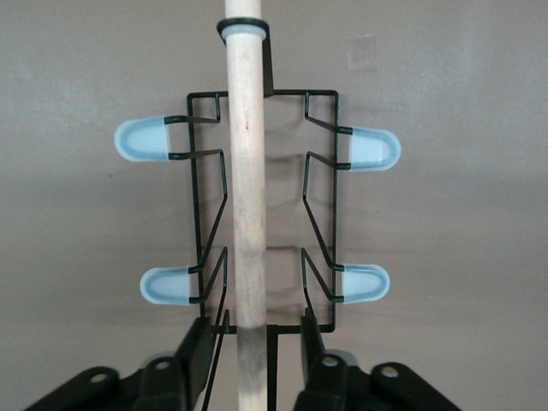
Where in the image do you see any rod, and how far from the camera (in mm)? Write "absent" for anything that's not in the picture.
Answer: (247, 171), 132 millimetres
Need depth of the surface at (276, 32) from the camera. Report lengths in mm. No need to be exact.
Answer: Depth: 282 millimetres.
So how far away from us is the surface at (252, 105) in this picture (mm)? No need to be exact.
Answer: Somewhere near 128 millimetres.
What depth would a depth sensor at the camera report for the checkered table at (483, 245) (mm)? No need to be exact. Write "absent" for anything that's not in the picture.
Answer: absent
